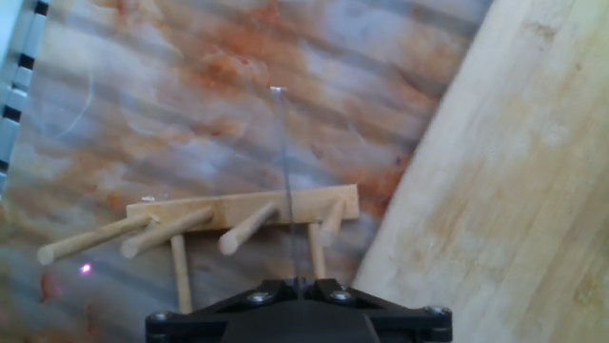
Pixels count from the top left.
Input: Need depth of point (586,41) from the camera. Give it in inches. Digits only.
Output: 9.7
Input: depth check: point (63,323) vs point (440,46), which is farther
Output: point (63,323)
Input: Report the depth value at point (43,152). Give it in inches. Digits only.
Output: 12.3
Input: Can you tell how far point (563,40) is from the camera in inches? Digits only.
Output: 9.7
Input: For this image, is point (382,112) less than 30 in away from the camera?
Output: Yes
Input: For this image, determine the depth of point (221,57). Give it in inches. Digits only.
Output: 11.5
